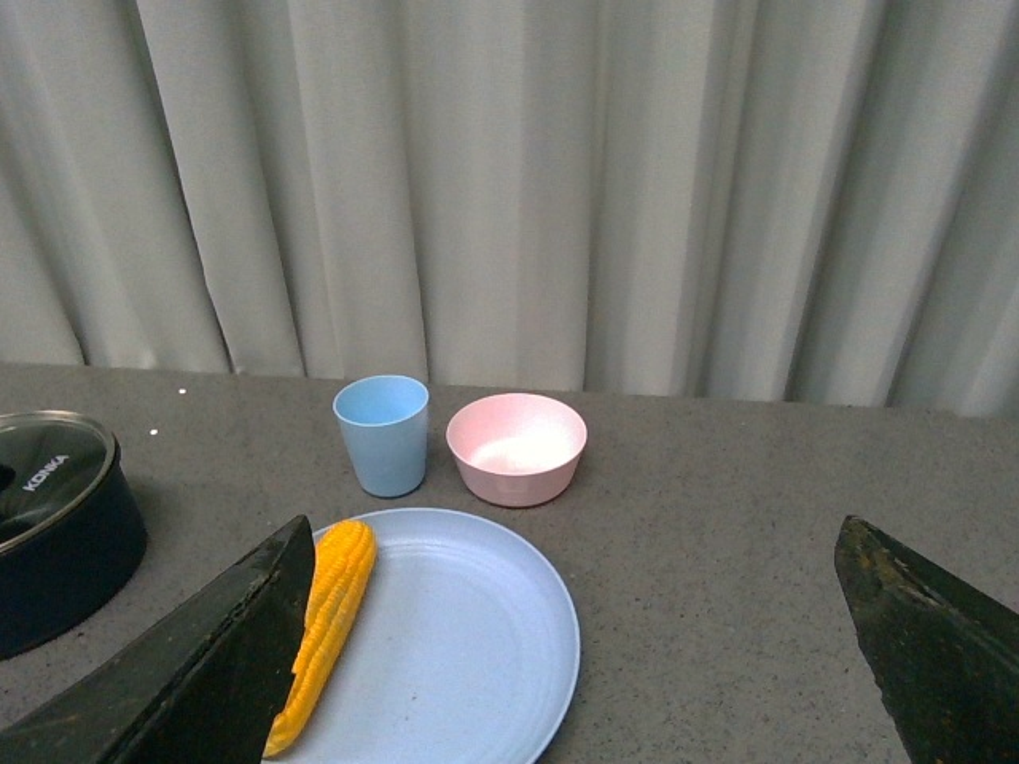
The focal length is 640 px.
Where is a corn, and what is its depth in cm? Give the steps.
Position in the image: (344, 553)
Edge pixels: (300, 732), (353, 521)
Size in the image = sqrt((353 - 300)^2 + (732 - 521)^2) = 218 px
Real size: about 14.1 cm
Distance = focal length * real size / size in the image = 640 * 14.1 / 218 = 41.4 cm
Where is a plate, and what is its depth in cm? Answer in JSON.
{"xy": [457, 667], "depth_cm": 39.2}
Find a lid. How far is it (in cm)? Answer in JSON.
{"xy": [58, 454], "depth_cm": 48.7}
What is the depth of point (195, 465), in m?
0.584
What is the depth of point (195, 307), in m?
0.694
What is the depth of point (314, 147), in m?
0.563
